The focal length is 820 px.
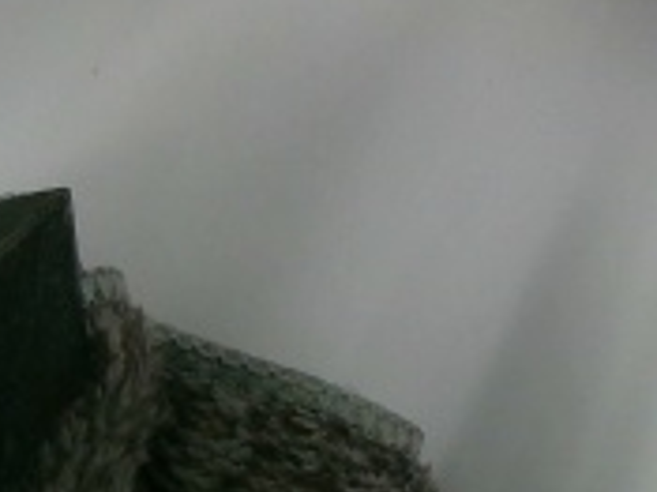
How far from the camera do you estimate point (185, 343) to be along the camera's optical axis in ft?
0.415

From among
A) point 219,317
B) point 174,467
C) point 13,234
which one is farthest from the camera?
point 219,317

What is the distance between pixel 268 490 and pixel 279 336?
4.0 cm

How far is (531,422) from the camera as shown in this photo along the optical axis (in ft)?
0.508

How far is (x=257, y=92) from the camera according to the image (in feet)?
0.571

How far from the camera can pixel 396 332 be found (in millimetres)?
159

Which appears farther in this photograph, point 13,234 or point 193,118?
point 193,118

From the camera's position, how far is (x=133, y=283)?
0.161 m

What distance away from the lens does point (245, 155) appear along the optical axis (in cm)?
16.9

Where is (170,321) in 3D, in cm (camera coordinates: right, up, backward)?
(-3.0, -1.4, -15.9)

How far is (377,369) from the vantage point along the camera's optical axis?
0.515 feet

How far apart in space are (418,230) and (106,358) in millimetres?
78

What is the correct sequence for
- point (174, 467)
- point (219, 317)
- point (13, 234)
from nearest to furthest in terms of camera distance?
point (13, 234) < point (174, 467) < point (219, 317)

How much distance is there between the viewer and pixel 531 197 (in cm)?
16.9

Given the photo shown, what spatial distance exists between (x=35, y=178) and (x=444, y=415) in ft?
0.305

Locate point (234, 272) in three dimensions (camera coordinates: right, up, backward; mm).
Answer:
(-18, -5, -162)

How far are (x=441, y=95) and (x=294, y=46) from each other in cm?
3.4

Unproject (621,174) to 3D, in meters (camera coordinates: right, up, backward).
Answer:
(0.063, 0.015, -0.171)

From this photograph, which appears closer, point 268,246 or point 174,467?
point 174,467

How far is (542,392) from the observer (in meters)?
0.157

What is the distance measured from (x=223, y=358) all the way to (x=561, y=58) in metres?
0.105

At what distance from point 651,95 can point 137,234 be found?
0.115m
